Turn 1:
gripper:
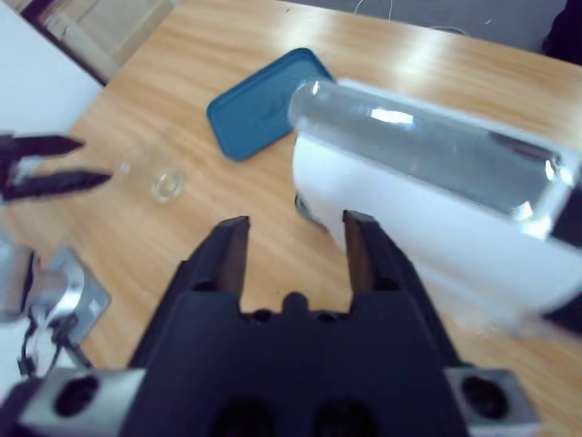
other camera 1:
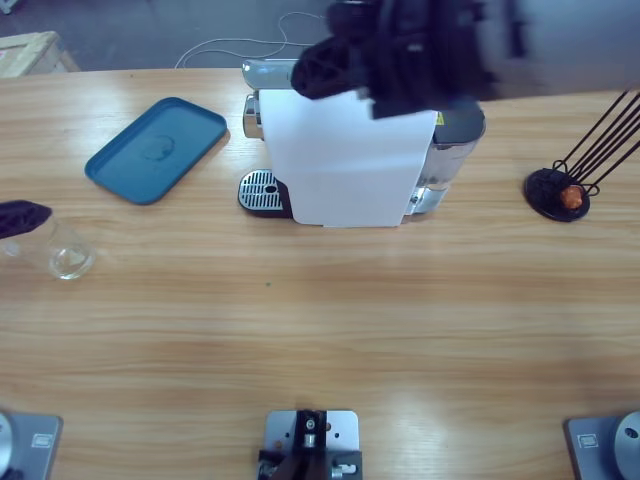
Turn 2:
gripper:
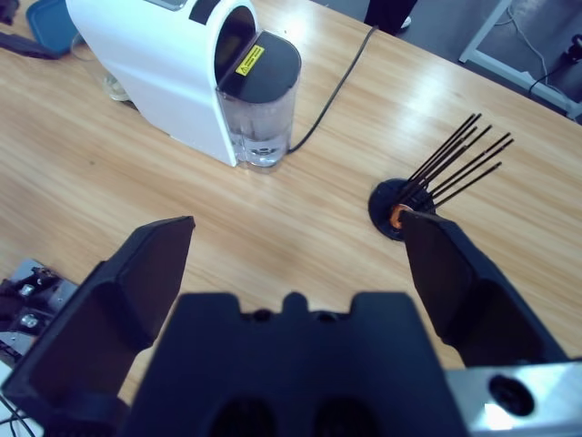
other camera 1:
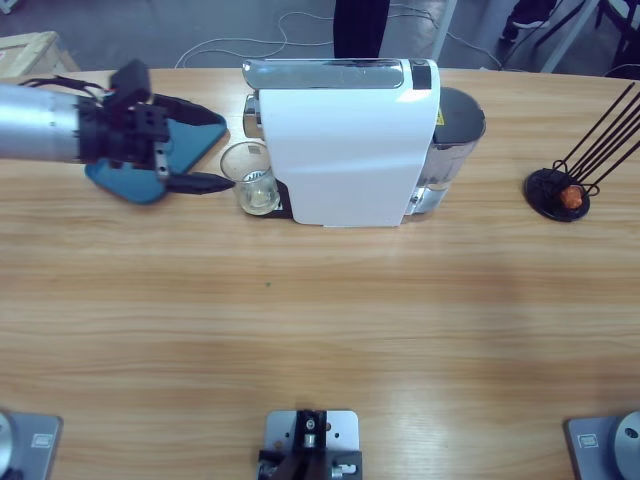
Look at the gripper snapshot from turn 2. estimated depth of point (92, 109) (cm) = 46
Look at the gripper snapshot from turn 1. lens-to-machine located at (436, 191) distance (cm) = 16
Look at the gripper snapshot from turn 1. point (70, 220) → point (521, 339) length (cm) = 79
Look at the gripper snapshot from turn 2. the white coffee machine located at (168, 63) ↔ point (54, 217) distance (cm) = 31
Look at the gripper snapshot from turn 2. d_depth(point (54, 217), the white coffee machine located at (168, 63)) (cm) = 12
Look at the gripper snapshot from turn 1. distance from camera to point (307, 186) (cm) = 22
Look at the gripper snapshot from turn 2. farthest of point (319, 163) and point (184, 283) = point (319, 163)
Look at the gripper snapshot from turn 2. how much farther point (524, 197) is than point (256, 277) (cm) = 7
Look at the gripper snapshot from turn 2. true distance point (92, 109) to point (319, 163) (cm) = 41
